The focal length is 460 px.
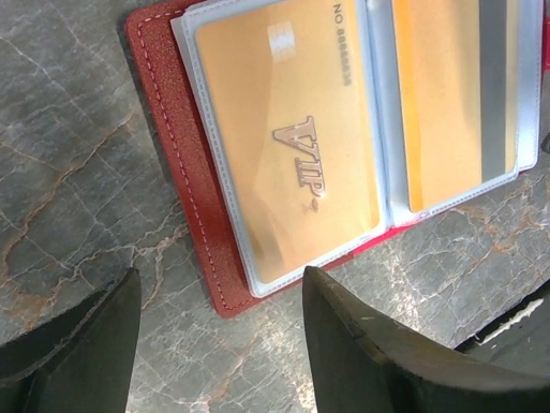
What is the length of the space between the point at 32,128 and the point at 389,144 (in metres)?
0.116

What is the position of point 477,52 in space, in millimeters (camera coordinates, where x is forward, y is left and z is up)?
(175, -72, 55)

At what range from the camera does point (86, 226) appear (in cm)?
13.5

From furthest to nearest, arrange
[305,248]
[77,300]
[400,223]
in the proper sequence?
[400,223] → [305,248] → [77,300]

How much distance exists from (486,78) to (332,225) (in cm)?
8.0

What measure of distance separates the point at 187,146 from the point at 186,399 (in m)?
0.098

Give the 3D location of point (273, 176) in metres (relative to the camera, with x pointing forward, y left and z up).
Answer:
(0.148, 0.001, 0.009)

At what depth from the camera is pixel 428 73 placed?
0.167 m

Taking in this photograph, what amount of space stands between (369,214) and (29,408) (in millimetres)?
134

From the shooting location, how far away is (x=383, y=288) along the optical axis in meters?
0.204

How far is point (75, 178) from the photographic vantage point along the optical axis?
0.130m

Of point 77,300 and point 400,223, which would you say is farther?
point 400,223

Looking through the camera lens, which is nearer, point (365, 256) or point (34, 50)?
point (34, 50)

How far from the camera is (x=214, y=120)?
134 millimetres

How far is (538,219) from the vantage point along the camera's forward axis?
0.240 meters

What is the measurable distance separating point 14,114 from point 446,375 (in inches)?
4.62

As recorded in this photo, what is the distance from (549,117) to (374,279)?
0.109 meters

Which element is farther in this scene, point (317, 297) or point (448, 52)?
point (448, 52)

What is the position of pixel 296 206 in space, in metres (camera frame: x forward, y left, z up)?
(0.156, -0.007, 0.000)

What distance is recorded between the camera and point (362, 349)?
0.087 meters

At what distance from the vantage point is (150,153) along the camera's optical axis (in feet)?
0.456

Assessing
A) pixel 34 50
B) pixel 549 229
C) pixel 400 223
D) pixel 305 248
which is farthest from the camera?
pixel 549 229

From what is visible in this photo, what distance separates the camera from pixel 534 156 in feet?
0.676
